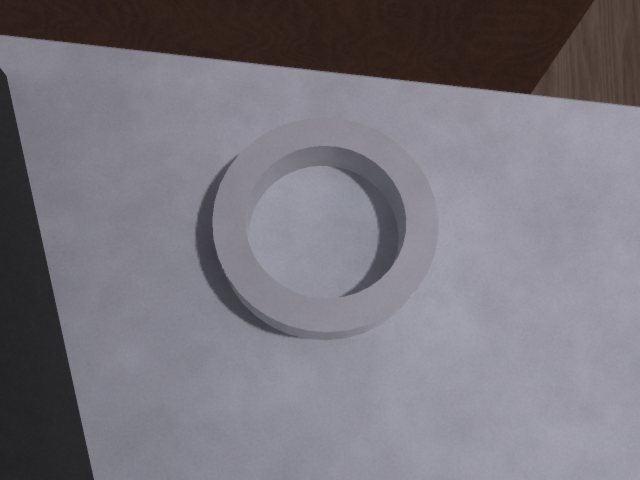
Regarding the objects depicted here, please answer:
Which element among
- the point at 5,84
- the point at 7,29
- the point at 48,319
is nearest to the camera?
the point at 48,319

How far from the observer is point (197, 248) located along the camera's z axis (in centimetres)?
32.8

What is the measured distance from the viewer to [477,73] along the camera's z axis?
28.43 inches

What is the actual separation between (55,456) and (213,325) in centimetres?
9.1

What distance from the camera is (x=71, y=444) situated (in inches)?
10.97

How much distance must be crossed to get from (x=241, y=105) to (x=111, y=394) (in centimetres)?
16.1

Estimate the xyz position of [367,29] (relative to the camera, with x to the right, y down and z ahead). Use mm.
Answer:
(48, -214, 668)

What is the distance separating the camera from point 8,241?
0.28 m

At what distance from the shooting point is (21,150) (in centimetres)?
33.8

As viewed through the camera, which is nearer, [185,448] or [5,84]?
[185,448]

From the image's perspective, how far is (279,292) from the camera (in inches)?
11.75

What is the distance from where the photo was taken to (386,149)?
322mm

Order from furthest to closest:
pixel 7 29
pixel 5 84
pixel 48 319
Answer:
pixel 7 29
pixel 5 84
pixel 48 319

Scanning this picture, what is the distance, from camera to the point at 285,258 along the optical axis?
328 millimetres

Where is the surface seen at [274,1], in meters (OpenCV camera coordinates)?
(-0.044, -0.233, 0.641)

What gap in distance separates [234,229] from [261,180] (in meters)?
0.03

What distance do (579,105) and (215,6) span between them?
16.46 inches

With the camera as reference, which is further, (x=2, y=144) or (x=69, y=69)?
(x=69, y=69)

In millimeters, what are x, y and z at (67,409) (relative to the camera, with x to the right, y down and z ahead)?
(-110, 74, 287)

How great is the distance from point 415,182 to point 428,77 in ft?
1.50

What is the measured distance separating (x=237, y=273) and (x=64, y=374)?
90 millimetres

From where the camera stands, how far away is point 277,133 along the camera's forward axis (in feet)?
1.06

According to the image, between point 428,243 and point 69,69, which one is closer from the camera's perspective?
point 428,243
